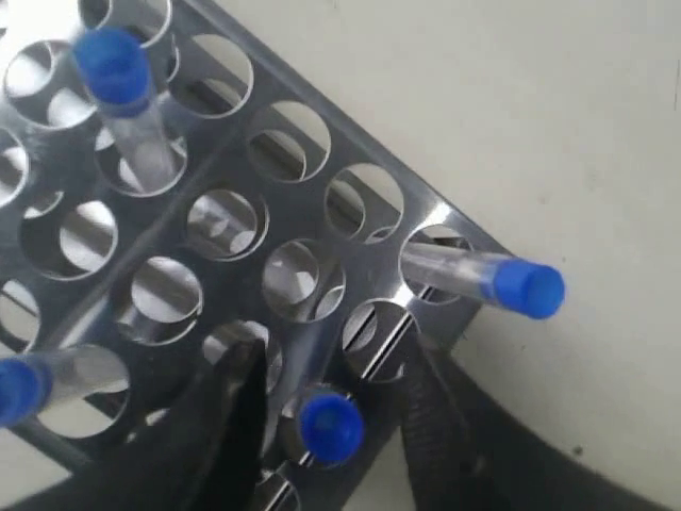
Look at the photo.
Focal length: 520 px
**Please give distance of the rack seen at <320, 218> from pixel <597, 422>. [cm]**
19.0 cm.

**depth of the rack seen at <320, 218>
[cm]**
13.9 cm.

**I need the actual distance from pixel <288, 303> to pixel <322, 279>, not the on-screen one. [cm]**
1.1 cm.

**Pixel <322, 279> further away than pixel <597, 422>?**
Nope.

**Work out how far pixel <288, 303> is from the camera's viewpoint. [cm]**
14.0 cm.

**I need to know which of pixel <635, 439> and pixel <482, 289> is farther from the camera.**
Pixel <635, 439>.

